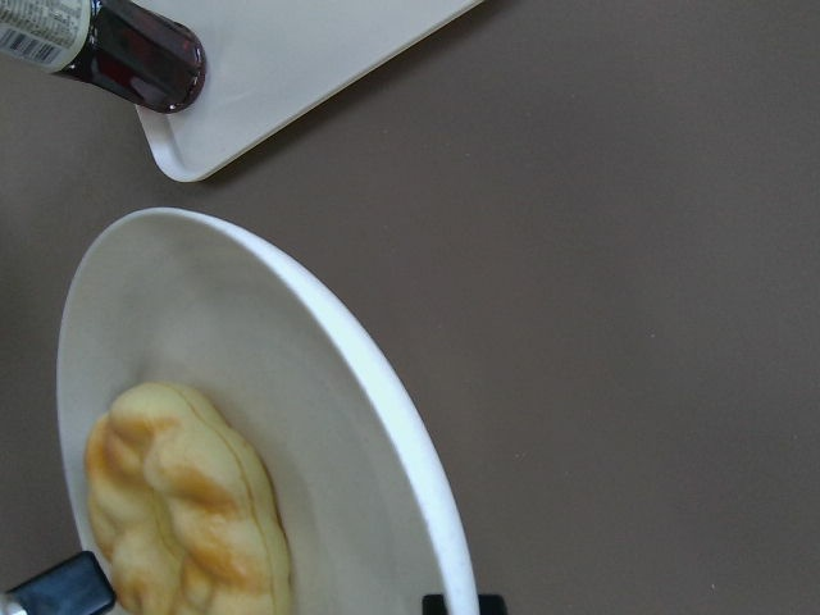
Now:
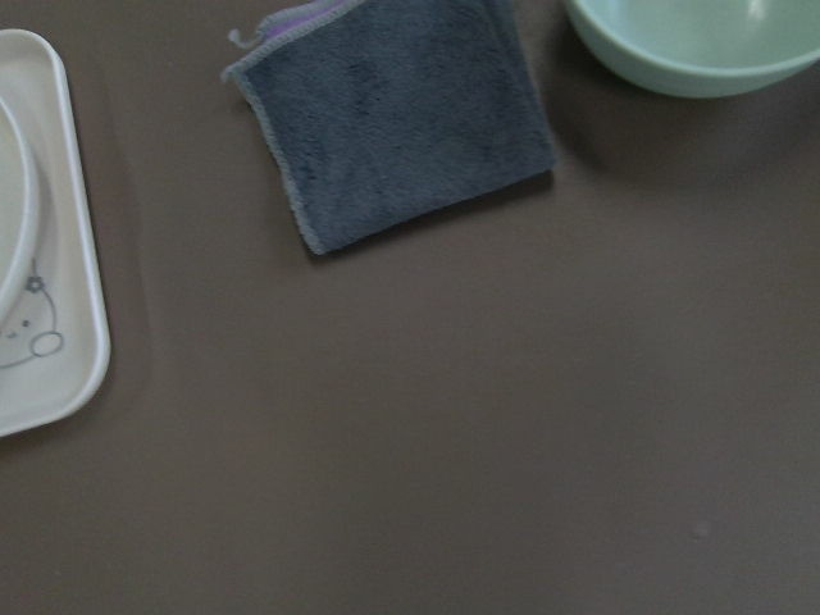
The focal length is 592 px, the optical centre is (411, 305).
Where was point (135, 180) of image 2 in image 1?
out of view
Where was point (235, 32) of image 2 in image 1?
out of view
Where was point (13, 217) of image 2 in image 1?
out of view
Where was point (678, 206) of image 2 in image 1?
out of view
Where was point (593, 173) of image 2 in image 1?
out of view
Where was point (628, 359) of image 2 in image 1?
out of view
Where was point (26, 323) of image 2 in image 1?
out of view
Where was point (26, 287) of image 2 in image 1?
out of view
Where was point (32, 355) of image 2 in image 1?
out of view
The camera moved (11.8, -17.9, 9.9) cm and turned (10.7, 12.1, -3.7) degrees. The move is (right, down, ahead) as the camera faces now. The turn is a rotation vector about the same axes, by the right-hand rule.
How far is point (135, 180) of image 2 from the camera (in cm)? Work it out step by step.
Same point in image 1: out of view, so can't triangulate
Depth by eye ≈ 30.8 cm
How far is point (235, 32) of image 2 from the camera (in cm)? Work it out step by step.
Same point in image 1: out of view, so can't triangulate
Depth by eye ≈ 31.2 cm
